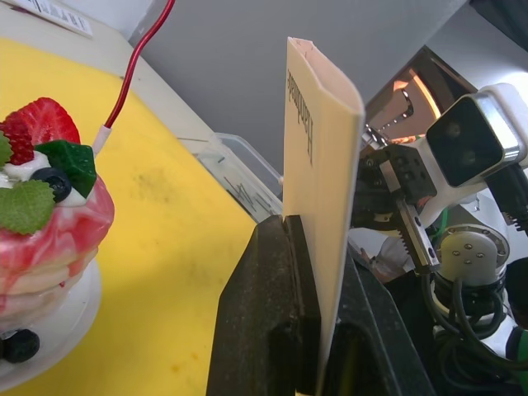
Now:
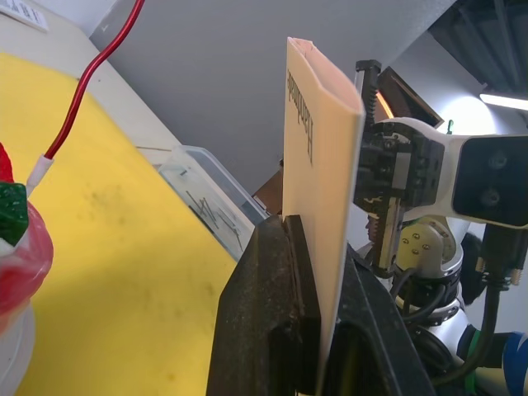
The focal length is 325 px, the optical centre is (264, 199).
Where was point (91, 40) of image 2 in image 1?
[129, 42]
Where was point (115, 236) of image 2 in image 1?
[161, 213]
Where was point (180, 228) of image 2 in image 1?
[219, 210]
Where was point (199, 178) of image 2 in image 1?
[235, 163]
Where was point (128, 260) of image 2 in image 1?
[174, 234]
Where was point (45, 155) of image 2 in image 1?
[105, 125]
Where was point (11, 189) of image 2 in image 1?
[82, 149]
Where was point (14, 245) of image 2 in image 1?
[85, 197]
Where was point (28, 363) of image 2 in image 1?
[98, 308]
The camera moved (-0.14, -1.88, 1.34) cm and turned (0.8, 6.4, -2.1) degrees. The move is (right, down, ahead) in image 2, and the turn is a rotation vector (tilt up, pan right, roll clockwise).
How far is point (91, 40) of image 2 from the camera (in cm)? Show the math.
Match in image 1: (129, 42)
Lens distortion: small
Corrected for the turn = (129, 42) rotated by (-0.8, -6.4, 2.1) degrees = (92, 34)
Shift in y = 34 − 40 = -6 px, too small to triangulate
Estimated depth ≈ 78.4 cm
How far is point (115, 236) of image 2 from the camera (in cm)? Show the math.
Match in image 1: (161, 213)
Lens distortion: small
Corrected for the turn = (161, 213) rotated by (-0.8, -6.4, 2.1) degrees = (119, 214)
Shift in y = 214 − 236 = -22 px
Pixels from centre = 214 − 199 = 15 px
Depth = (focal length × move down − pixels from centre × move ahead) / shift = (325 × (-1.88) − 15 × 1.34) / (-22) = (-611 − 20.1) / (-22) = -631.1 / (-22) = 28.7 cm
